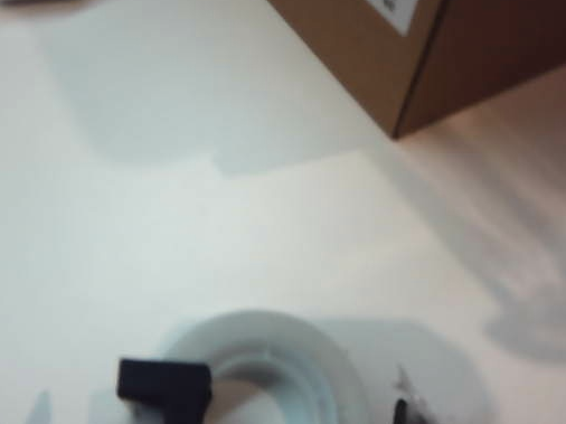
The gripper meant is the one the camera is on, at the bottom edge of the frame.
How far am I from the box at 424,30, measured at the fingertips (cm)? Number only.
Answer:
10.8
